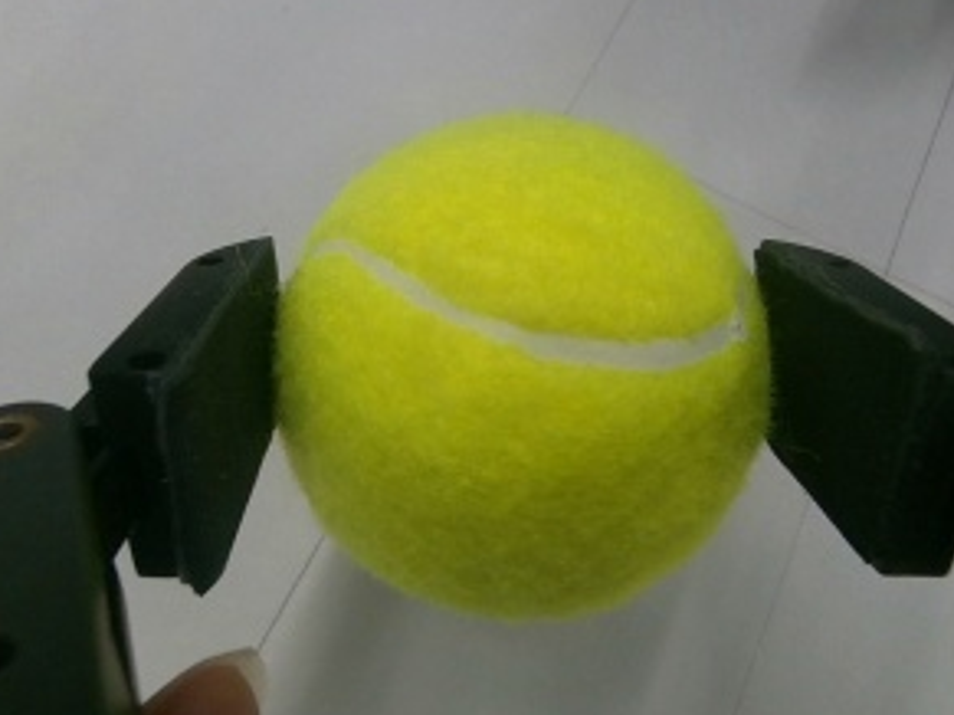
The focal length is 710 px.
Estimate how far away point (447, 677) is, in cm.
14.2
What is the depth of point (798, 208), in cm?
18.7
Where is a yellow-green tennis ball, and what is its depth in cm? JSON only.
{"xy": [522, 342], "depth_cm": 6.5}
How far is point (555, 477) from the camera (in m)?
0.068
